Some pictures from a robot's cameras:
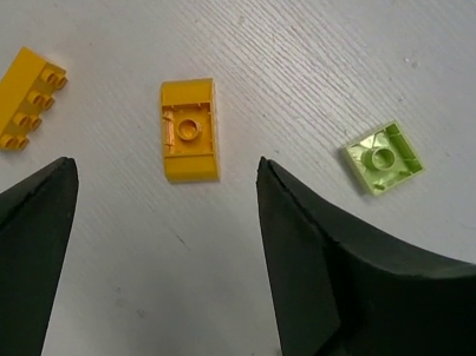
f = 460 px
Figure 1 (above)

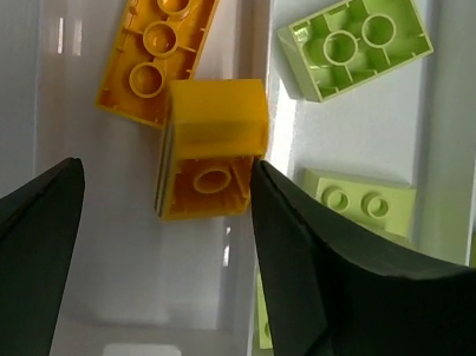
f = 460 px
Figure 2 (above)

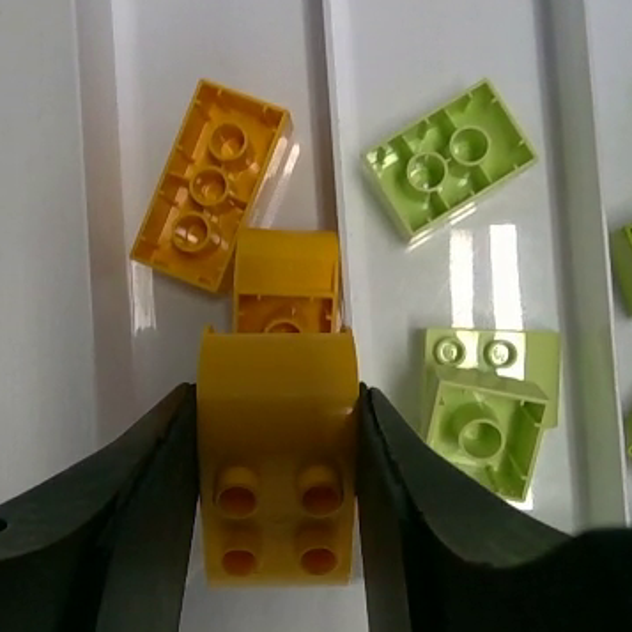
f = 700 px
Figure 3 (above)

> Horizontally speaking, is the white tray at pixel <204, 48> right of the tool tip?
No
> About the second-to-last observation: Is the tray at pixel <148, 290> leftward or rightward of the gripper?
In the photo, the tray at pixel <148, 290> is found to the left of the gripper.
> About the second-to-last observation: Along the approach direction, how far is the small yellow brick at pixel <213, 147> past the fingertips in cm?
The gripper's remaining advance to be level with the small yellow brick at pixel <213, 147> is 0.5cm.
